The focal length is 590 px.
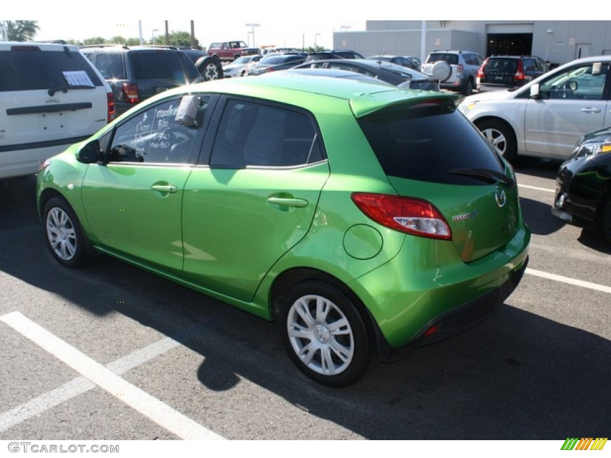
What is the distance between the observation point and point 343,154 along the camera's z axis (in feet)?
10.5

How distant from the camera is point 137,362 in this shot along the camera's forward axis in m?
3.72

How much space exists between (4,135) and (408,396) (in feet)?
17.0

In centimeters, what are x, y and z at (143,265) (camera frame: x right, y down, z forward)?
(-119, 27, 438)

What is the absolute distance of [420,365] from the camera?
12.1ft

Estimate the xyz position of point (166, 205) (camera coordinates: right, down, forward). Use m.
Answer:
(-0.93, -0.16, 3.99)

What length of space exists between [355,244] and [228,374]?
1179 millimetres

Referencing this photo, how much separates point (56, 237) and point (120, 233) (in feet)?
3.67

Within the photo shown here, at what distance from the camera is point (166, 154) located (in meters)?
4.11

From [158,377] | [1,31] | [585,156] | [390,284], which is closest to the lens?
[390,284]

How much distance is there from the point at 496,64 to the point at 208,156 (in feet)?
65.5

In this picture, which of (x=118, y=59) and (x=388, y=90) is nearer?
(x=388, y=90)

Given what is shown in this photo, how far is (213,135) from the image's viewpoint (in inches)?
150

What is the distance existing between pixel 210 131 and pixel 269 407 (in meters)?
1.76

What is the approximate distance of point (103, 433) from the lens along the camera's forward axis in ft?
9.93

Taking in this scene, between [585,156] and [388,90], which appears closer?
[388,90]

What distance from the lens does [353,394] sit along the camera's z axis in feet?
11.0

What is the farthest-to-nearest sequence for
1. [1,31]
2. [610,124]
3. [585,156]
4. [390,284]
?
[1,31]
[610,124]
[585,156]
[390,284]

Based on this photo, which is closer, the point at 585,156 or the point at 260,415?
the point at 260,415

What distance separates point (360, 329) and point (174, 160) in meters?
1.79

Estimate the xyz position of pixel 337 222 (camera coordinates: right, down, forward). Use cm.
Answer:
(17, -3, 313)

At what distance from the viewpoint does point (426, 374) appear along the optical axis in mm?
3572

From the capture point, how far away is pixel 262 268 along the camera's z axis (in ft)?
11.5
